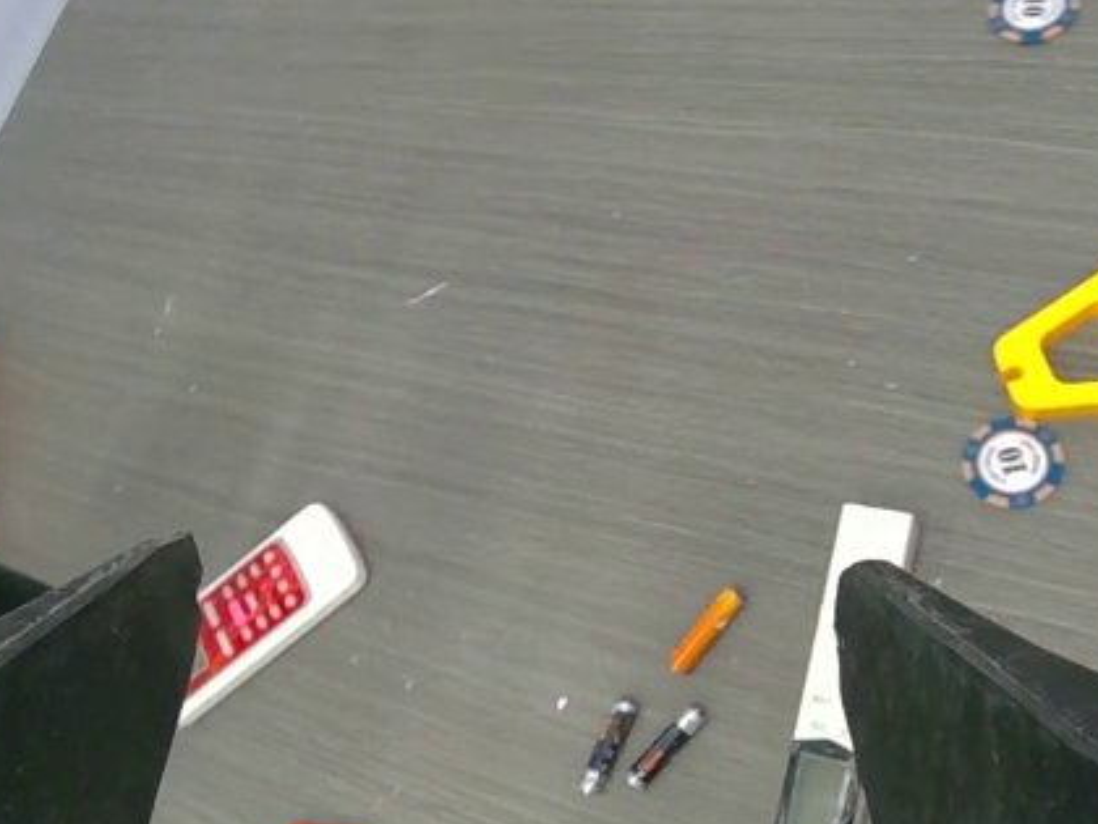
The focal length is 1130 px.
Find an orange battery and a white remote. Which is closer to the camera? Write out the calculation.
Orange battery: pixel (725, 608), depth: about 49.5 cm
White remote: pixel (301, 574), depth: about 58.0 cm
Compare the depths: 49.5 < 58.0
Closer to the camera: orange battery
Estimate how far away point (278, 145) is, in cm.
71.9
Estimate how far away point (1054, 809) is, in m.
0.09
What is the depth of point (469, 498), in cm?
57.4
